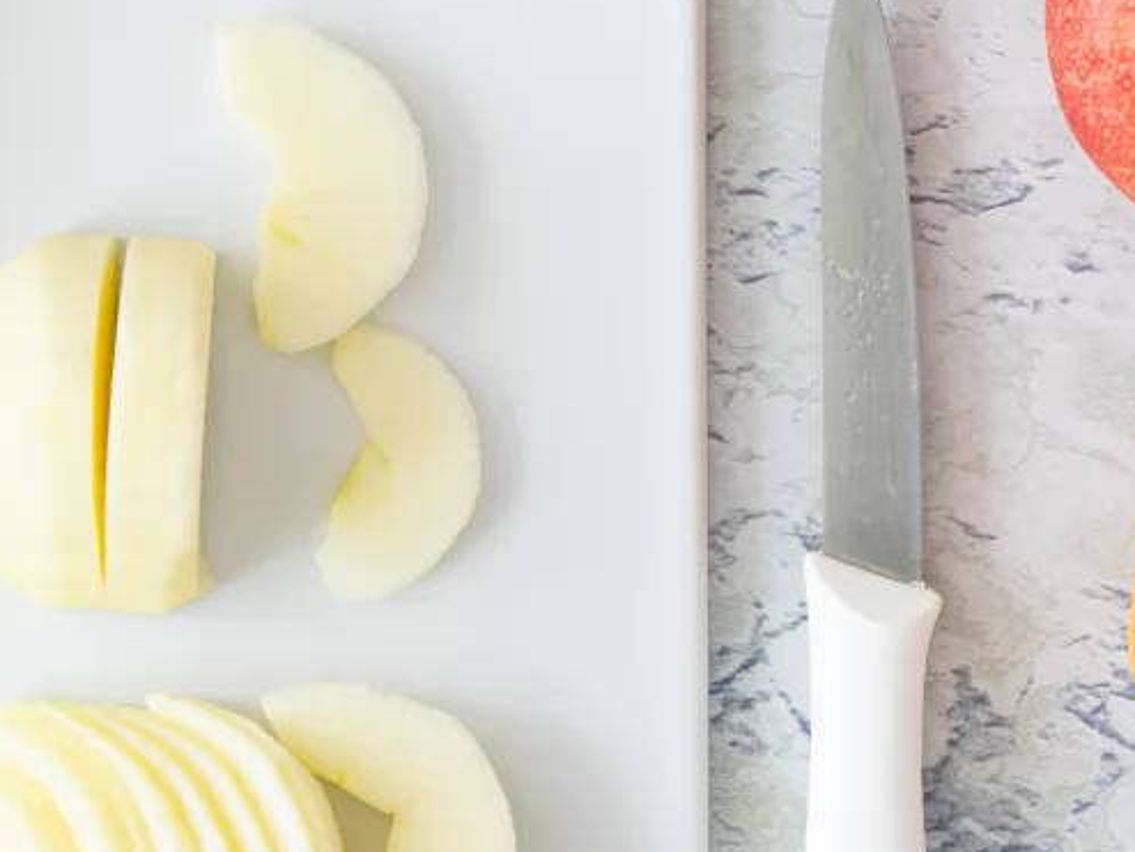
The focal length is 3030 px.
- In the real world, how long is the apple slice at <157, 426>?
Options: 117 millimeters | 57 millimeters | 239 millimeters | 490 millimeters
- 57 millimeters
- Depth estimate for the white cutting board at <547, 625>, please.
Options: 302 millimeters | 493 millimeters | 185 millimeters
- 493 millimeters
